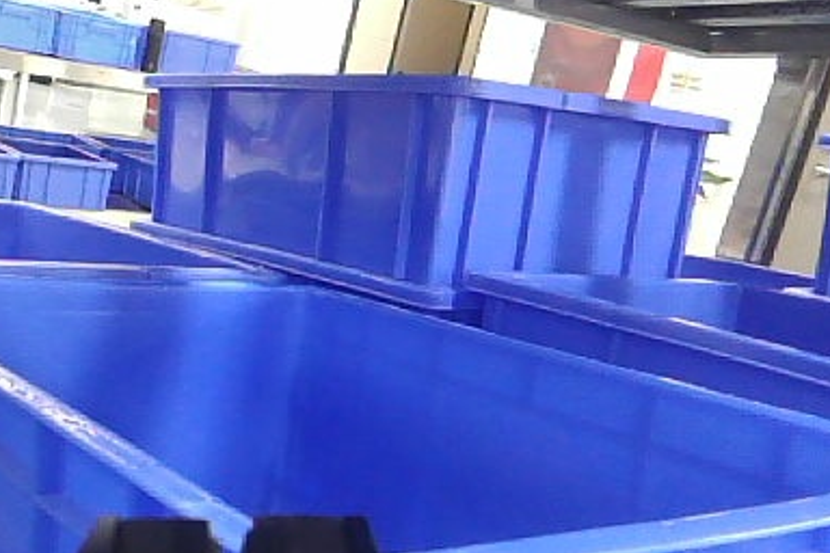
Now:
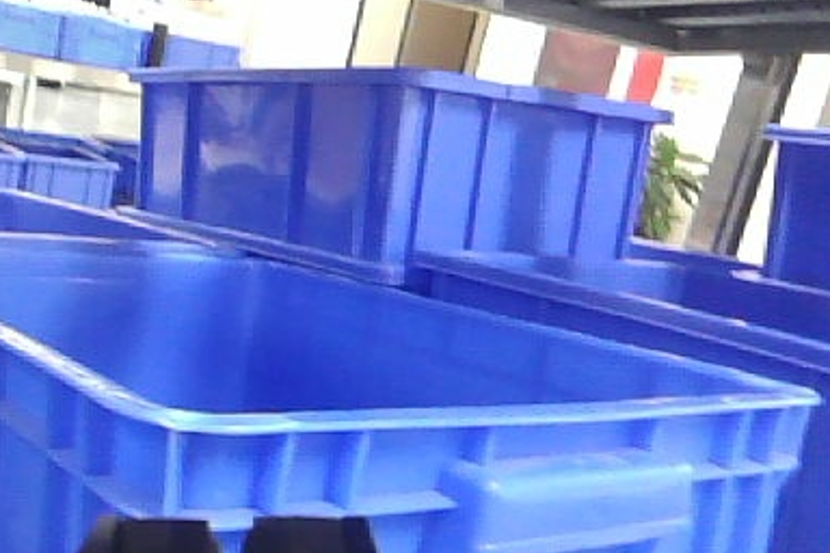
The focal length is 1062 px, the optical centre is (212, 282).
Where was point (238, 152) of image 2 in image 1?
[260, 159]
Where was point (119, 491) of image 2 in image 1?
out of view
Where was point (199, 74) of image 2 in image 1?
[223, 80]
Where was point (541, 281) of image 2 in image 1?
[611, 311]
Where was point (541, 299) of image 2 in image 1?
[611, 330]
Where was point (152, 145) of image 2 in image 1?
[170, 152]
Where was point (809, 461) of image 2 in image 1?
out of view
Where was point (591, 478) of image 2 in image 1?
out of view
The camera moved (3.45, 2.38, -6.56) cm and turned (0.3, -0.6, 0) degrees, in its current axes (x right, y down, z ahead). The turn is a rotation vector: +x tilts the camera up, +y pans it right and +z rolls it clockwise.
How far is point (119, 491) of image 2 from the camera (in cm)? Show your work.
In image 1: out of view, so can't triangulate
Depth ≈ 30.7 cm
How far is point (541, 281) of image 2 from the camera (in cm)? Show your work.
In image 1: (611, 311)
Lens distortion: small
Corrected for the turn = (611, 311) rotated by (-0.3, 0.6, 0) degrees = (624, 317)
Parallax in x = 624 − 541 = 83 px
Pixels from centre = 624 − 212 = 412 px
Depth = (focal length × move right − pixels from centre × move ahead) / parallax = (1062 × 3.45 − 412 × (-6.56)) / 83 = (3663.9 − (-2702.72)) / 83 = 6366.62 / 83 = 76.7 cm
